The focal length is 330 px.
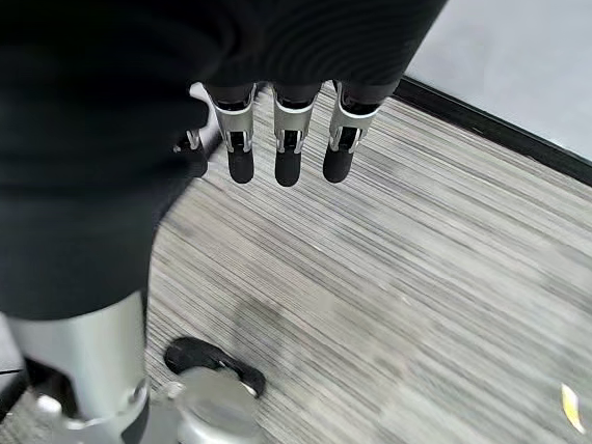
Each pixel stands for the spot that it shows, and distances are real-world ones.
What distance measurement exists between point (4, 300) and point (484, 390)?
0.673 m

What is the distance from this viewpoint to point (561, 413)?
54.1cm

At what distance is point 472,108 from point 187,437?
744mm

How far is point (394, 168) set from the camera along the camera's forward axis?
2.302ft

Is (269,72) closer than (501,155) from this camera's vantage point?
Yes

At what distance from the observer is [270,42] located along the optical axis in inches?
2.81

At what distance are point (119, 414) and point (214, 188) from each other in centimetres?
64.8

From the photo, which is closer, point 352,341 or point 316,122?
point 352,341

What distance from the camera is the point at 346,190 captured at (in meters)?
0.686

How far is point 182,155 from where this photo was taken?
0.060 metres

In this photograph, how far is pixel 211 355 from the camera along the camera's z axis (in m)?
0.558

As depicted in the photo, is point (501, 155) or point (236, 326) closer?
point (236, 326)

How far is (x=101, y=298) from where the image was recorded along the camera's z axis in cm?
5.4

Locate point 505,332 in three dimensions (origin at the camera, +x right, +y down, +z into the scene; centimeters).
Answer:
(35.8, 19.1, 58.6)

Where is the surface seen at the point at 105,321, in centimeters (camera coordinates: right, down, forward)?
(-3.5, 1.8, 5.7)

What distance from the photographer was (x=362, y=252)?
63.9 cm

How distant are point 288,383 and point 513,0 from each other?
69.6cm
